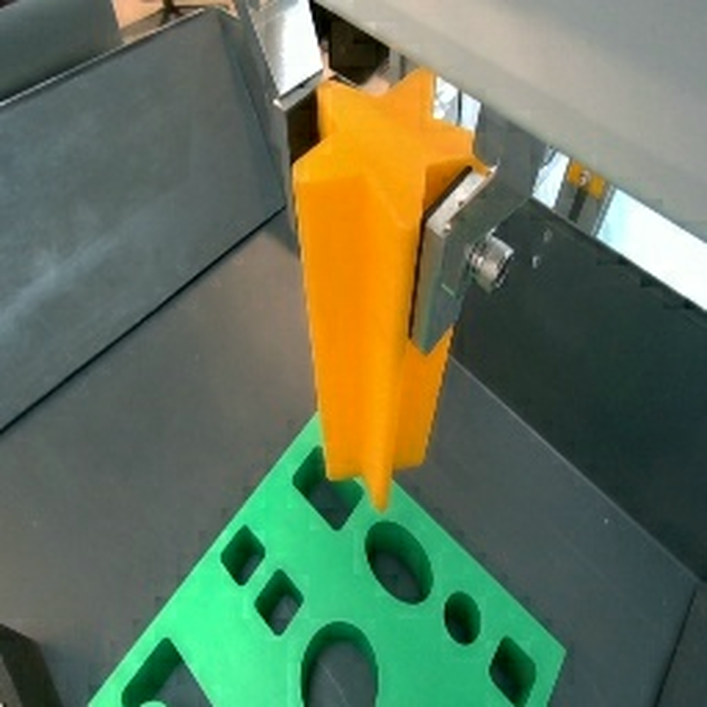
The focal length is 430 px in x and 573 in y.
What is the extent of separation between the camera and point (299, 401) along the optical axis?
442mm

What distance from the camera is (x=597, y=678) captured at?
1.069ft

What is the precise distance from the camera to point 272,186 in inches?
22.81

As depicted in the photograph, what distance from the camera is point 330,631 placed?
31.1cm

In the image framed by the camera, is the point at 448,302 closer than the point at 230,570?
Yes

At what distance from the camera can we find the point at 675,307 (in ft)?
0.966

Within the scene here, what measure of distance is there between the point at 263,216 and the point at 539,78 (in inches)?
20.92

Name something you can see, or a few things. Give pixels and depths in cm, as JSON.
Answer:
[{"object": "bar", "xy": [368, 321], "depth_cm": 14.6}]

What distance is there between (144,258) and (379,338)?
43.4cm

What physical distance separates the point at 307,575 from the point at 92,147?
16.13 inches

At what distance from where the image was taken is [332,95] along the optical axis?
0.439 ft

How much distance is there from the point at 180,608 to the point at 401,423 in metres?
0.217

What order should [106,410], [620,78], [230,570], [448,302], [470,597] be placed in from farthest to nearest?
1. [106,410]
2. [230,570]
3. [470,597]
4. [448,302]
5. [620,78]

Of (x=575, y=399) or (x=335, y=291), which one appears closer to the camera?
(x=335, y=291)

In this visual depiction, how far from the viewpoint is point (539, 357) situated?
389mm

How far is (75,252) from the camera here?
458 mm

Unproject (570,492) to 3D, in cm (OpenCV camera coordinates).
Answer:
(20.7, 9.7, 39.4)

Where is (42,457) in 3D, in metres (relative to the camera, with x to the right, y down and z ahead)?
(-0.294, 0.076, 0.414)
